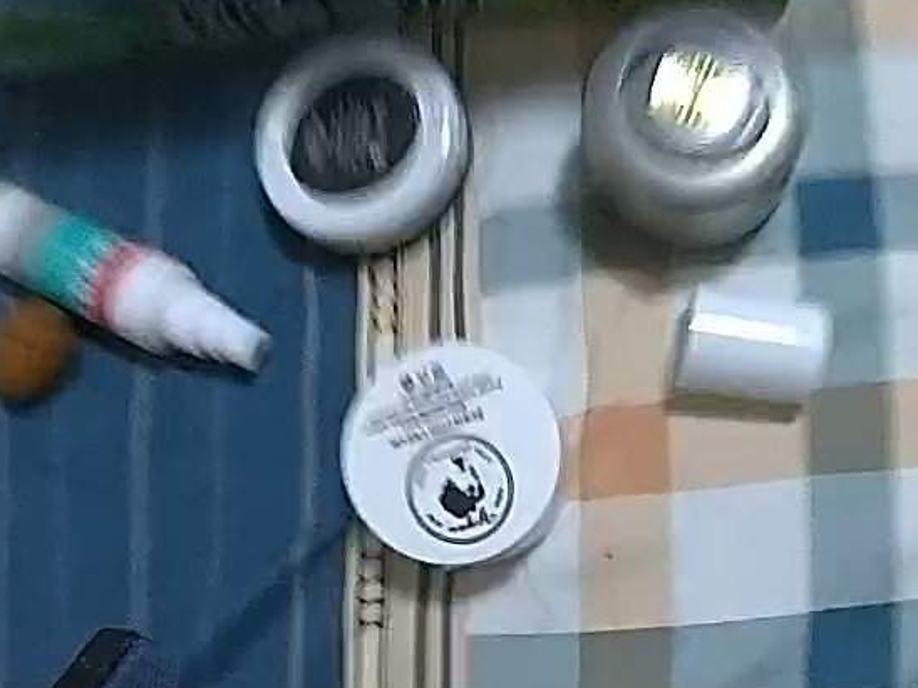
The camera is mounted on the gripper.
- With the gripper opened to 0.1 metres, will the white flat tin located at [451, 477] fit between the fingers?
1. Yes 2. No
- 1
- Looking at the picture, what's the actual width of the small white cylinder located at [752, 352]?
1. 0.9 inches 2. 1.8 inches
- 2
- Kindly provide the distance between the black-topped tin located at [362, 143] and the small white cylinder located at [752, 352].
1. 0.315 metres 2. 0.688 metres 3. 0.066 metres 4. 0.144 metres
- 4
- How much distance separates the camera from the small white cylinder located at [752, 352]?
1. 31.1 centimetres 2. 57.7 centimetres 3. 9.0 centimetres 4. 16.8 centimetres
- 1
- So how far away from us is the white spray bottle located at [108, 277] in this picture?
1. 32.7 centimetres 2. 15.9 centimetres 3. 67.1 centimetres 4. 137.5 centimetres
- 1
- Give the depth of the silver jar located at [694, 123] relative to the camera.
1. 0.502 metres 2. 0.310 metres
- 2
